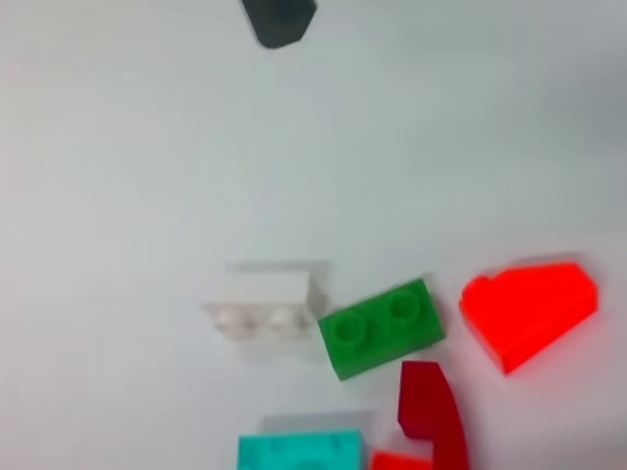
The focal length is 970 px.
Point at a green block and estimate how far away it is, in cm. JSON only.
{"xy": [396, 322], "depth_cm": 25.5}
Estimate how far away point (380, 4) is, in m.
0.32
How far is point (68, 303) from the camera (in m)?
0.29
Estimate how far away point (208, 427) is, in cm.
25.9
